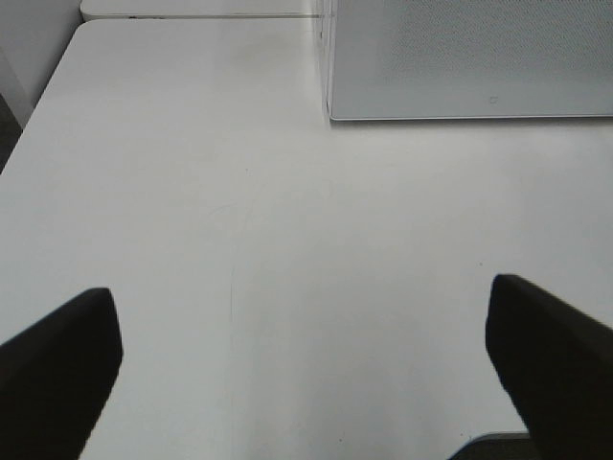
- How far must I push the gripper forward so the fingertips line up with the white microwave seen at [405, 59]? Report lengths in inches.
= 15.6
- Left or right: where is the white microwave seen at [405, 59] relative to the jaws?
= right
